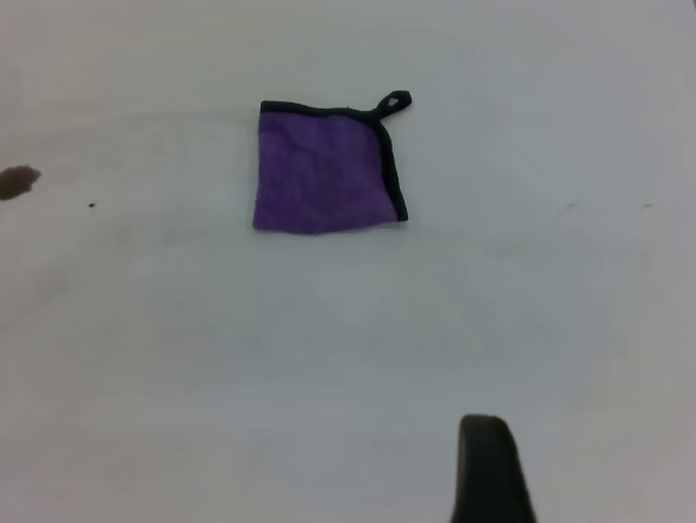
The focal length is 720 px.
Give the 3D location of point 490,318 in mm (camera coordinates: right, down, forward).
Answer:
(102, 41, 518)

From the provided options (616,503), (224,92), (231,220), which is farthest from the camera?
(224,92)

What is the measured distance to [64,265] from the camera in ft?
1.758

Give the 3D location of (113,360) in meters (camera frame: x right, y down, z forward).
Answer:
(-0.161, 0.068, 0.500)

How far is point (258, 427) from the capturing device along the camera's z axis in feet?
1.569

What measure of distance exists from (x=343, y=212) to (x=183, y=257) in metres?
0.124

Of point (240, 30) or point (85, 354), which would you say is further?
point (240, 30)

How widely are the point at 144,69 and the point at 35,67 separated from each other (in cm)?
9.3

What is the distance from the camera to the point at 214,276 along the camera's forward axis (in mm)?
532

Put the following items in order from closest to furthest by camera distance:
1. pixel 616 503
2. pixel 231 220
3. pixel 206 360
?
pixel 616 503 → pixel 206 360 → pixel 231 220

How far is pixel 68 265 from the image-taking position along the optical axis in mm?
536

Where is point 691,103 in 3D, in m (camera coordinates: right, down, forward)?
(0.290, -0.134, 0.616)

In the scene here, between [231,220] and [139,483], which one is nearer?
[139,483]

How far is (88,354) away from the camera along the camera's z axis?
50.2 centimetres

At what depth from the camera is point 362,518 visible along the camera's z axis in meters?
0.450

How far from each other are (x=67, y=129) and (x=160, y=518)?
325mm

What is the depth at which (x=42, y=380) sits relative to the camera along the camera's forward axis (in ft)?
1.616

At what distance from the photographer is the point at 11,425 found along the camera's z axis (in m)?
0.478

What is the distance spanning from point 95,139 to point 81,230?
0.086m

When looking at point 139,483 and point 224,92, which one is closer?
point 139,483

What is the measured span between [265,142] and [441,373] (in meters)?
0.231

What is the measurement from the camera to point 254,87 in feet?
2.037

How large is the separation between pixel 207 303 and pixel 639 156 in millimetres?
362
